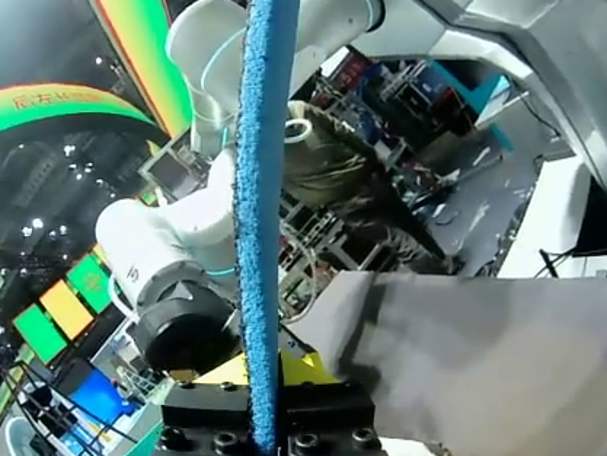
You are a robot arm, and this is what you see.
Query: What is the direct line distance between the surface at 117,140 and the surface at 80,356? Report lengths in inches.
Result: About 191.5 in
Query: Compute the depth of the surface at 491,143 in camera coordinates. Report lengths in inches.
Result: About 99.7 in
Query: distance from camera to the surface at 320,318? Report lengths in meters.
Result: About 0.841 m
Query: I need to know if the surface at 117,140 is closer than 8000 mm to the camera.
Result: Yep
